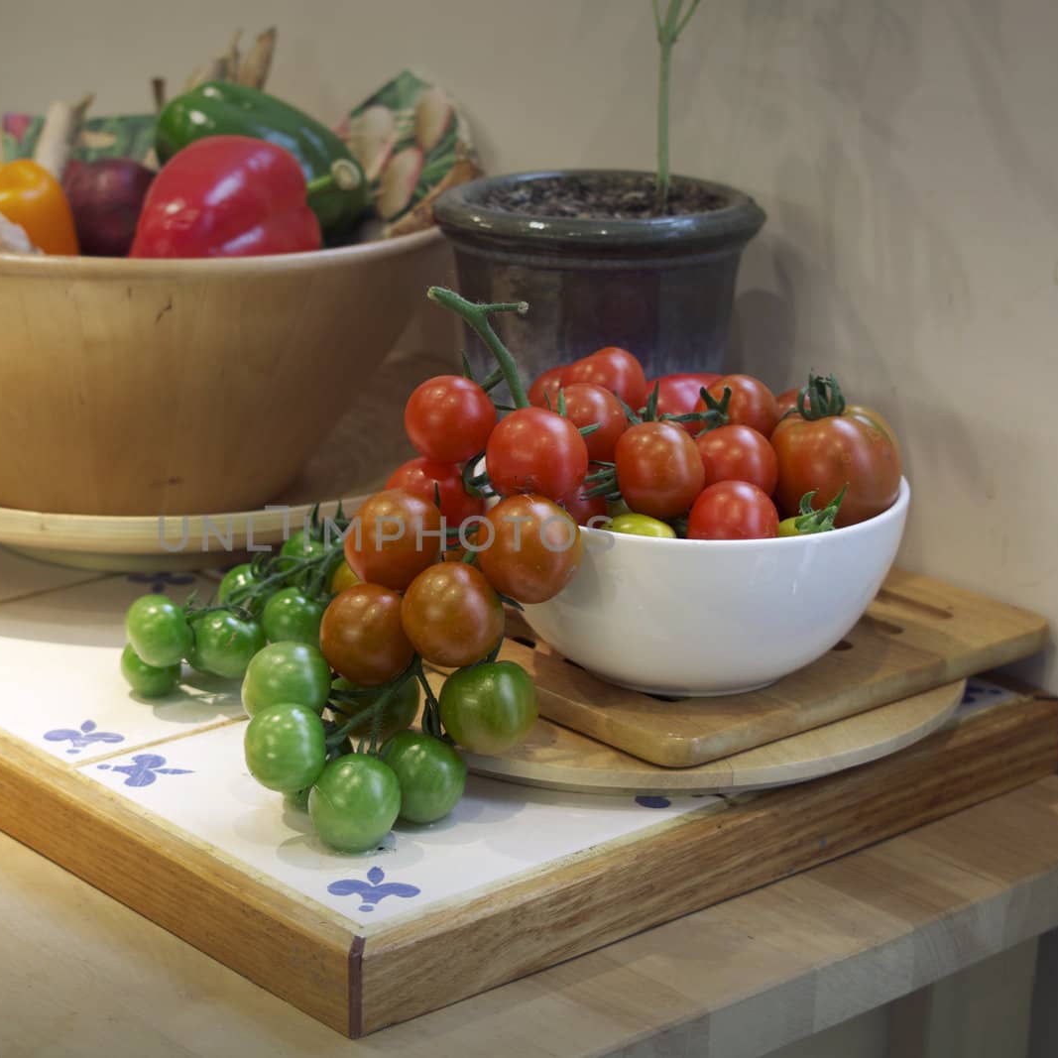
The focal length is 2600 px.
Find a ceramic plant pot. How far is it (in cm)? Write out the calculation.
Pixel: (602, 272)
Endpoints: (453, 246), (732, 291)
Apparent span = √((732 − 453)² + (291 − 246)²) = 283 px
Real span ≈ 11.9 cm
Depth = focal length × real span ÷ apparent span = 2600 × 11.9 ÷ 283 = 109.3 cm
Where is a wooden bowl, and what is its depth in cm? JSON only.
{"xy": [107, 348], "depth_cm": 112.4}
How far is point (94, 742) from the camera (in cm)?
105.5
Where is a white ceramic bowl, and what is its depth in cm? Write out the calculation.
Pixel: (716, 605)
Endpoints: (541, 637), (887, 570)
Apparent span = √((887 − 541)² + (637 − 570)²) = 352 px
Real span ≈ 13.3 cm
Depth = focal length × real span ÷ apparent span = 2600 × 13.3 ÷ 352 = 98.2 cm
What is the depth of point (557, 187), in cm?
116.4
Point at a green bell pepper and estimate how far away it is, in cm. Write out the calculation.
Pixel: (279, 129)
Endpoints: (176, 95), (371, 197)
Apparent span = √((371 − 176)² + (197 − 95)²) = 220 px
Real span ≈ 10.8 cm
Depth = focal length × real span ÷ apparent span = 2600 × 10.8 ÷ 220 = 127.6 cm
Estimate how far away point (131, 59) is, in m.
1.501
